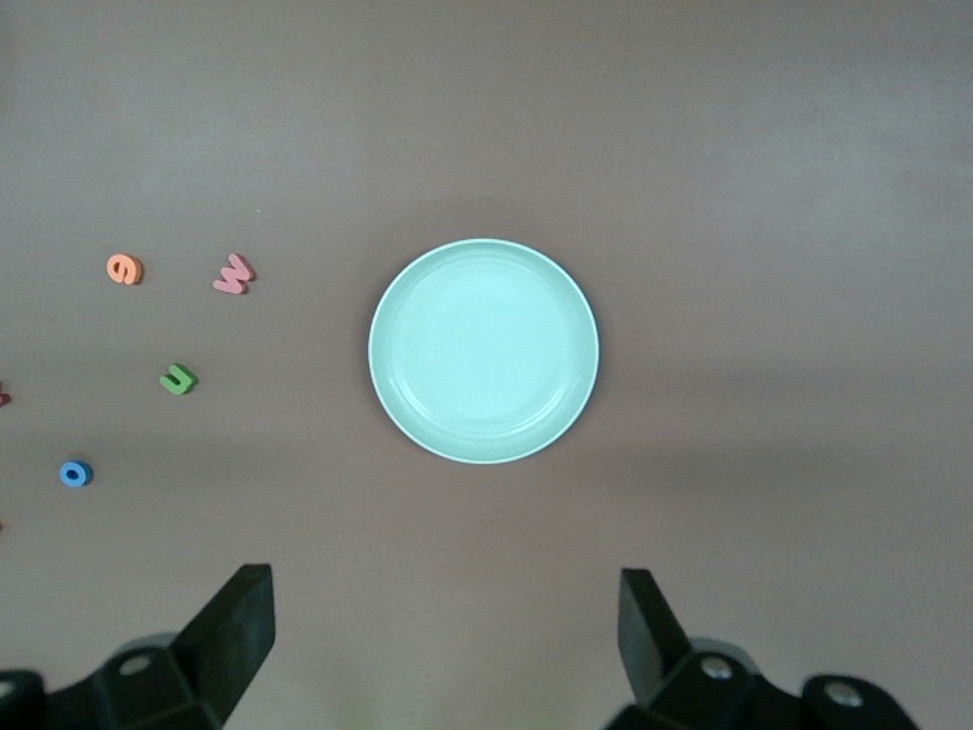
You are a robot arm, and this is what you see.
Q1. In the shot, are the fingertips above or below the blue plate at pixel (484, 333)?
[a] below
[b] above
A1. [a]

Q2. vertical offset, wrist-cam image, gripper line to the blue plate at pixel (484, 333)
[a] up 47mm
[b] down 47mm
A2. [a]

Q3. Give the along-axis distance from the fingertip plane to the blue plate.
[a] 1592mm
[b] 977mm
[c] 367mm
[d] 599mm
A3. [c]

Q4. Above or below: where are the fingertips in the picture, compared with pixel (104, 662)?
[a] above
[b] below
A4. [a]

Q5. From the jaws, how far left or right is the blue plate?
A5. Right 9mm

